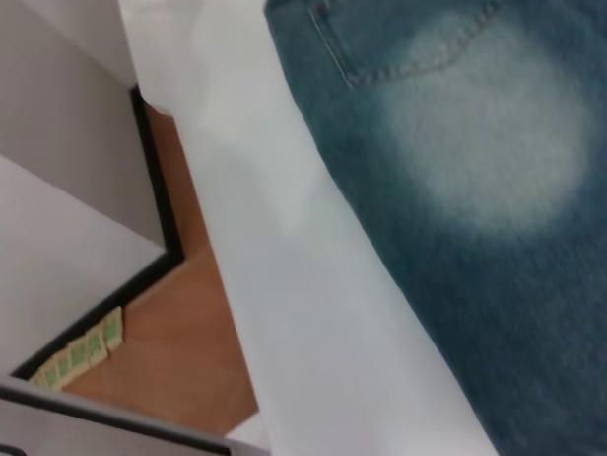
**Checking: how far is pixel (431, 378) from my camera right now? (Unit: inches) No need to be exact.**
approximately 11 inches

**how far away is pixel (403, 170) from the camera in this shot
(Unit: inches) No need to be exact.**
approximately 13 inches

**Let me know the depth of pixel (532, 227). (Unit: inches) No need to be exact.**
approximately 11 inches

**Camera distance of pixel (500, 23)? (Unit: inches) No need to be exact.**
approximately 13 inches

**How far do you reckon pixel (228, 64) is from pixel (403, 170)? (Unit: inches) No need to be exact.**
approximately 8 inches

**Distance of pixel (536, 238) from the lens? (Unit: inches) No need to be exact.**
approximately 11 inches

